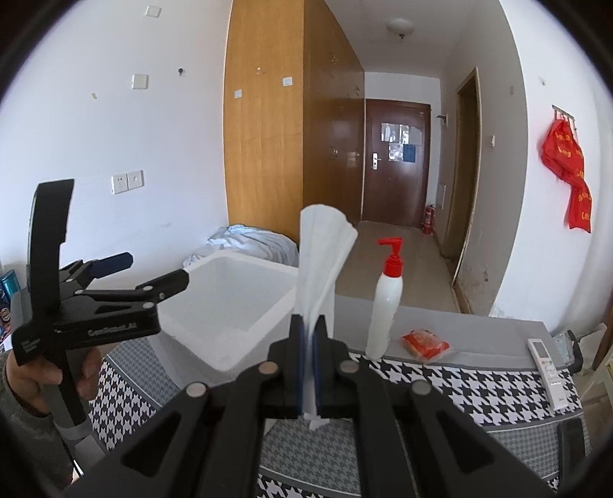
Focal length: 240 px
Which object, the point at x=297, y=179 or the point at x=436, y=144, has more distance to the camera?

As for the point at x=297, y=179 and the point at x=436, y=144, the farther away is the point at x=436, y=144.

Length of the straight line joining the point at x=343, y=93 and the point at x=231, y=143? Roughly is fine.

The vector from the point at x=343, y=93 to the point at x=231, y=143 has a length of 1.3 m.

the camera and the point at x=367, y=109 less than 1 m apart? (Y/N)

N

what depth is the point at x=275, y=323 at
Roughly is fine.

The depth of the point at x=275, y=323 is 0.2 m.

What is the distance between the camera and the point at x=343, y=93? Roughly is fine.

From where the picture was taken, the point at x=343, y=93 is about 1.9 m away.

If you measured straight from the point at x=481, y=264 to the point at x=367, y=109 with a ruler, what would you get? Roughly is fine.

The vector from the point at x=481, y=264 to the point at x=367, y=109 has a length of 3.0 m.

